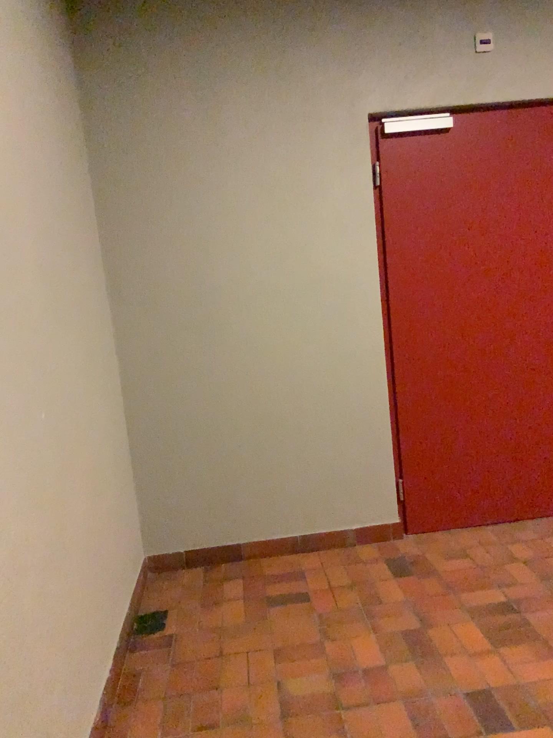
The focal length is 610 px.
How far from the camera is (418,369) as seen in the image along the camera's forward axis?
10.5 ft

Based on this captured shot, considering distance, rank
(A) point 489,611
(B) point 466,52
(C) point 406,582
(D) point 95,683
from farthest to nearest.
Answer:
1. (B) point 466,52
2. (C) point 406,582
3. (A) point 489,611
4. (D) point 95,683

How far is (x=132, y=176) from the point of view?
9.66 ft

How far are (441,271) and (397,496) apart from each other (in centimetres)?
121

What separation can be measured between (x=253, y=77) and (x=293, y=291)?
1.03m

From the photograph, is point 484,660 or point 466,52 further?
point 466,52

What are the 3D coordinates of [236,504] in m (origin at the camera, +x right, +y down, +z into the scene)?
(-0.20, 0.75, 3.20)

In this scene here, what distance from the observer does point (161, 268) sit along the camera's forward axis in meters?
3.01

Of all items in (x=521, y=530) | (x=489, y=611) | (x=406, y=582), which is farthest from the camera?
(x=521, y=530)

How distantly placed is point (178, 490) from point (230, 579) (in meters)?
0.52

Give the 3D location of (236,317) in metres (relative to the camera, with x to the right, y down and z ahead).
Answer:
(-0.20, -0.22, 3.07)

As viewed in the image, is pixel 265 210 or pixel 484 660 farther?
pixel 265 210

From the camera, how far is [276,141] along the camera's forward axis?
2975 mm

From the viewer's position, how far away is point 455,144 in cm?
307

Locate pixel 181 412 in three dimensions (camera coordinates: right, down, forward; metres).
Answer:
(-0.48, 0.26, 3.11)

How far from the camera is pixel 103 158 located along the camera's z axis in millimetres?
2922

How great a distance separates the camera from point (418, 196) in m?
3.09

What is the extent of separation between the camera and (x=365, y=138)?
3.01 metres

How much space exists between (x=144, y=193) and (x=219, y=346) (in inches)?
32.4

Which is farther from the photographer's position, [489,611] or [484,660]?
[489,611]

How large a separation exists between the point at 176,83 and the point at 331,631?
254 cm

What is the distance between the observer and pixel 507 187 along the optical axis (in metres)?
3.12

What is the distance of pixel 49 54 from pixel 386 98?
5.09 ft
